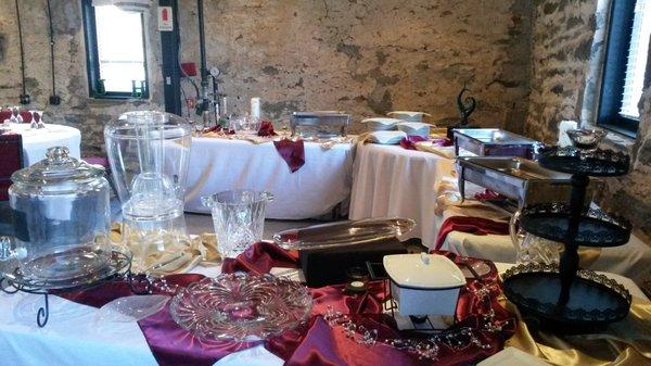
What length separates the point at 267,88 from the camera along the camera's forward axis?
3.94 metres

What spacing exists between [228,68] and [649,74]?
3169mm

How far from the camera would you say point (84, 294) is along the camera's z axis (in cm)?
86

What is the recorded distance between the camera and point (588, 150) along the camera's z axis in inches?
31.8

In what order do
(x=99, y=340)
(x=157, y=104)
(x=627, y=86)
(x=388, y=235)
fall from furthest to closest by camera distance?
(x=157, y=104)
(x=627, y=86)
(x=388, y=235)
(x=99, y=340)

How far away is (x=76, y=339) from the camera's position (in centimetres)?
75

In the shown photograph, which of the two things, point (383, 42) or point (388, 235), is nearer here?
point (388, 235)

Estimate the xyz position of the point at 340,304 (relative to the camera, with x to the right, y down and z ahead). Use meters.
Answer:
(0.03, 0.23, 0.86)

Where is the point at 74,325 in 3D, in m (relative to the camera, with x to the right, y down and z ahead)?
(-0.43, 0.24, 0.78)

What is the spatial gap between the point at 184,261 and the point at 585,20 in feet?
7.47

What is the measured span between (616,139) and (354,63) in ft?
7.94

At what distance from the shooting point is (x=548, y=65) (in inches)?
119

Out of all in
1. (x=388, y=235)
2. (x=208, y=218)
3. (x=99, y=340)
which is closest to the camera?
(x=99, y=340)

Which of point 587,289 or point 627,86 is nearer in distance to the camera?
point 587,289

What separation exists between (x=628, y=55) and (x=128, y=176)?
2.04 meters

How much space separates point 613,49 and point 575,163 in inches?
63.4

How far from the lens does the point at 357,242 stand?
102cm

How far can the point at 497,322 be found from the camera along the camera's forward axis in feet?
2.60

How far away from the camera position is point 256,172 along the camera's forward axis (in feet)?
9.82

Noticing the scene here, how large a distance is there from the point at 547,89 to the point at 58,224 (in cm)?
295

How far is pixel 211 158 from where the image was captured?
3.00 metres

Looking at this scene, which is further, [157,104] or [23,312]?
[157,104]

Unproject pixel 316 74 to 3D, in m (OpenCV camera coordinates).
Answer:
(-0.08, -0.92, 3.86)
